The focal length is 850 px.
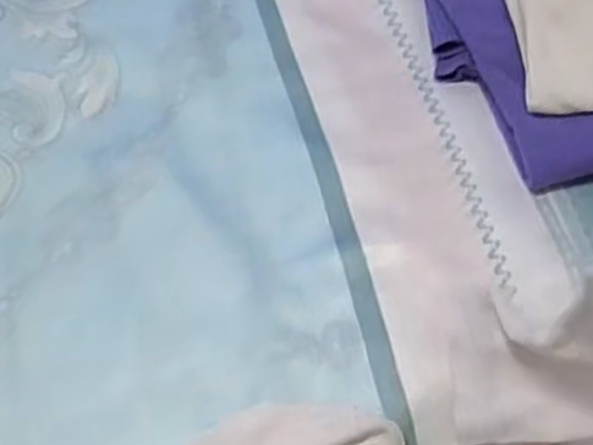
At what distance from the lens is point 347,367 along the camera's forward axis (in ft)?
1.40

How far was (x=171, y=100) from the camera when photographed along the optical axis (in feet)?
1.71

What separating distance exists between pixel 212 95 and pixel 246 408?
7.90 inches

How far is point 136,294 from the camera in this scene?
453 mm

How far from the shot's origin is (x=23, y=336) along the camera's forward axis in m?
0.44

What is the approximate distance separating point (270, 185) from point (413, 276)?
100 millimetres

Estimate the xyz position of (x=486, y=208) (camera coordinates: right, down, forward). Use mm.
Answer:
(105, -8, 466)

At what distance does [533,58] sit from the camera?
1.598 ft

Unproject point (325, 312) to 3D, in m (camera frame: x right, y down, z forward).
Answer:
(0.016, 0.047, 0.440)

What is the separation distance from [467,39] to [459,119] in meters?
0.05

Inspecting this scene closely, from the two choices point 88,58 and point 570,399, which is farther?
point 88,58

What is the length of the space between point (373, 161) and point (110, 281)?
0.526ft

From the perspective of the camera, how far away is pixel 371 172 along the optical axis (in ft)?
1.59

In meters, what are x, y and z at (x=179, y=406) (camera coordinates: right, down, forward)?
(-0.057, 0.090, 0.419)

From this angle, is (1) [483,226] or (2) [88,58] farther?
(2) [88,58]

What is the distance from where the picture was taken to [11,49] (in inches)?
21.51

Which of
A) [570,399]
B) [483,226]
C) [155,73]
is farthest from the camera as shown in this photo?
[155,73]

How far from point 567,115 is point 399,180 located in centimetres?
10.1

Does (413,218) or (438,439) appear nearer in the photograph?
(438,439)

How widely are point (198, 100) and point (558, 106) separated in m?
0.21

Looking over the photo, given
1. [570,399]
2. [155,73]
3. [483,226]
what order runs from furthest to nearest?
[155,73], [483,226], [570,399]

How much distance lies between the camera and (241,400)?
41.9cm

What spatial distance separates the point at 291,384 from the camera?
422 mm
